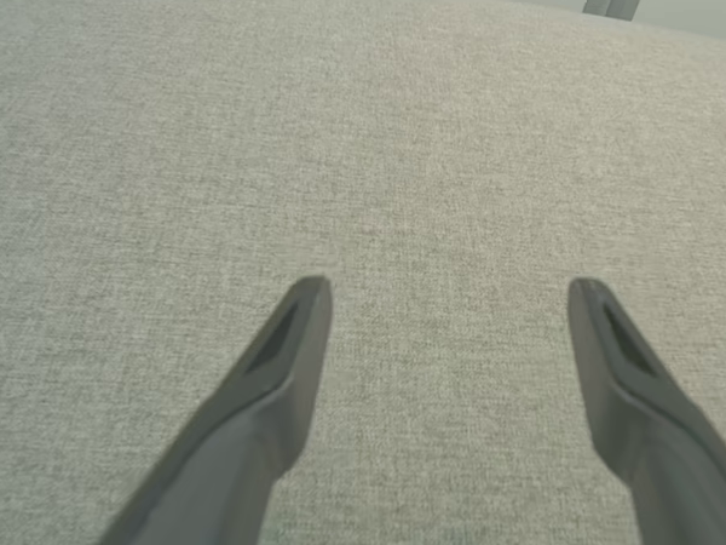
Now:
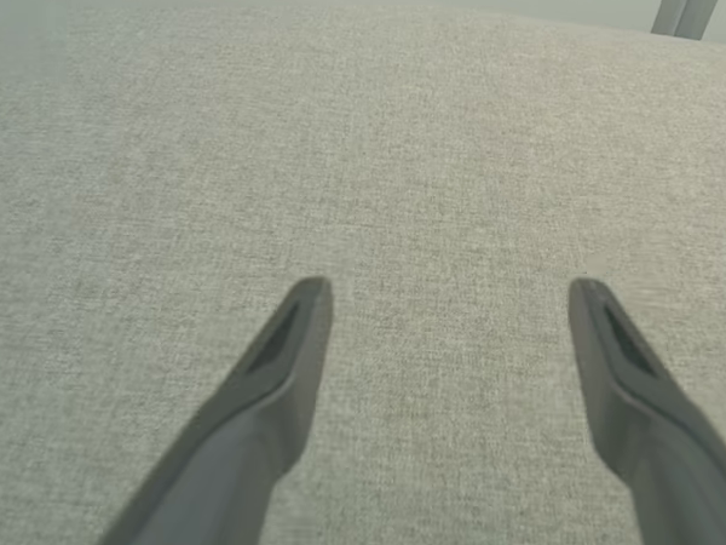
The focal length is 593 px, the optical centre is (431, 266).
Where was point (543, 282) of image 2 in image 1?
[438, 266]
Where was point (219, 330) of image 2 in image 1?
[75, 322]
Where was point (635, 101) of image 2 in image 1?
[549, 78]
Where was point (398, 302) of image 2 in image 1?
[279, 289]
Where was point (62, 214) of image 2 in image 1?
out of view
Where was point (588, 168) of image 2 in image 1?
[494, 147]
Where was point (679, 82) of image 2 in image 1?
[595, 60]
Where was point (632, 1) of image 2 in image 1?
out of view
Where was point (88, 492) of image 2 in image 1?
out of view
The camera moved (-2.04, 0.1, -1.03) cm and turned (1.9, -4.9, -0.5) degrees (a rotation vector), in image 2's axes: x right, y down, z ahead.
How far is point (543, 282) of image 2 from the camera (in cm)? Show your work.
Match in image 1: (438, 266)
Lens distortion: small
With the camera's turn undone = (438, 266) rotated by (-1.9, 4.9, 0.5) degrees = (489, 286)
Parallax in x = 489 - 543 = -54 px
Pixels from centre = 489 - 431 = 58 px
Depth = (focal length · move right - pixels from centre · move ahead) / parallax = (593 · (-2.04) - 58 · (-1.03)) / (-54) = (-1209.72 - (-59.74)) / (-54) = -1149.98 / (-54) = 21.3 cm
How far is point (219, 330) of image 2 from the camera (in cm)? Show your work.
Match in image 1: (75, 322)
Lens distortion: small
With the camera's turn undone = (75, 322) rotated by (-1.9, 4.9, 0.5) degrees = (139, 336)
Parallax in x = 139 - 219 = -80 px
Pixels from centre = 139 - 431 = -292 px
Depth = (focal length · move right - pixels from centre · move ahead) / parallax = (593 · (-2.04) - (-292) · (-1.03)) / (-80) = (-1209.72 - 300.76) / (-80) = -1510.48 / (-80) = 18.9 cm
